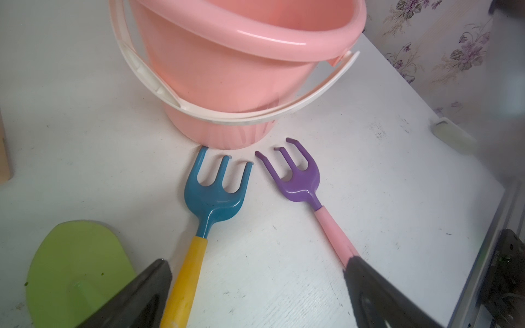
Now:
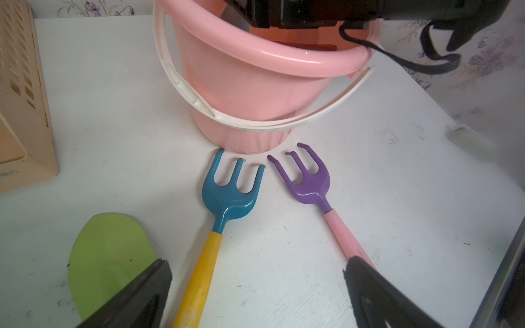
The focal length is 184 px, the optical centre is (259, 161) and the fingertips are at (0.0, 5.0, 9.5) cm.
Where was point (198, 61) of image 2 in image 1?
[161, 42]
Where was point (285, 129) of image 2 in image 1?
[268, 120]
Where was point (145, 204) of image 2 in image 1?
[120, 209]
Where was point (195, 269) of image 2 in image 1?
[178, 279]
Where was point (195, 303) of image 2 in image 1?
[178, 316]
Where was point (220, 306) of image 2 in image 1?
[206, 316]
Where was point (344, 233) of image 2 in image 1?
[334, 230]
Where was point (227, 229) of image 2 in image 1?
[212, 233]
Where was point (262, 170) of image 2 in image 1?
[249, 168]
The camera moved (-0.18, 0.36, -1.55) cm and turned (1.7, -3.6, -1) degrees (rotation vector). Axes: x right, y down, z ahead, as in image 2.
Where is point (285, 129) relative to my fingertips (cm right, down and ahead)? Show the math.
In image 1: (268, 120)
Lens distortion: small
With the camera's turn undone = (268, 120) rotated by (-1.7, 3.6, 1) degrees = (280, 126)
Parallax in x = 280 - 285 = -5 px, too small to triangulate
Estimated depth ≈ 18.8 cm
Right of the camera ≈ 2.7 cm
Down from the camera ≈ -3.1 cm
Offset = (right, down, depth) - fingertips = (2.7, -3.1, 18.8) - (0.0, 5.0, 9.5) = (2.7, -8.1, 9.3) cm
Would the fingertips close on that exact spot? no
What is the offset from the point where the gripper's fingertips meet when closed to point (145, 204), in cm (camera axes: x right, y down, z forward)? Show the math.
In image 1: (120, 209)
Lens distortion: small
With the camera's turn undone = (120, 209) rotated by (-1.7, 3.6, 1) degrees = (136, 210)
Parallax in x = 136 - 145 = -9 px, too small to triangulate
Estimated depth ≈ 22.6 cm
Right of the camera ≈ -13.9 cm
Down from the camera ≈ 4.9 cm
Offset = (right, down, depth) - fingertips = (-13.9, 4.9, 22.6) - (0.0, 5.0, 9.5) = (-13.9, -0.1, 13.1) cm
Would the fingertips close on that exact spot? no
